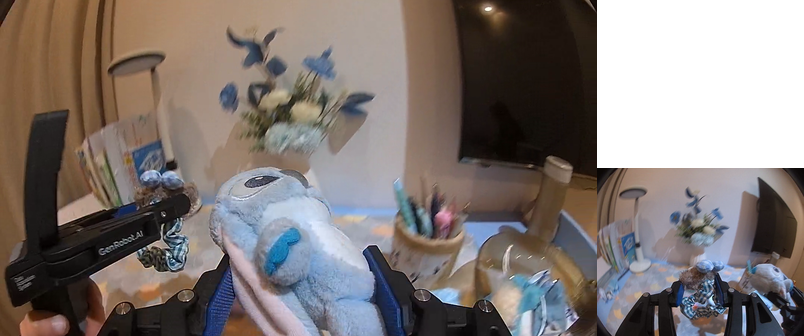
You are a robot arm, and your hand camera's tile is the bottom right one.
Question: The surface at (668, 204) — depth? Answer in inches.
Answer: 14.0

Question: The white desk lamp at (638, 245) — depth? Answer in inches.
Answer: 15.0

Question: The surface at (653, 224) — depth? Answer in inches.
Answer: 15.6

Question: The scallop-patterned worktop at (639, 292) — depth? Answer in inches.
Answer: 9.4

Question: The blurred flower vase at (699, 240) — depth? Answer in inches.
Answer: 13.6

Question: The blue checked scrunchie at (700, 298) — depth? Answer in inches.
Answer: 3.6

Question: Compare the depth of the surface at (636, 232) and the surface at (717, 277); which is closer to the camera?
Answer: surface at (717, 277)

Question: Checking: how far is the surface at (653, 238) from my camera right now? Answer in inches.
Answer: 17.1

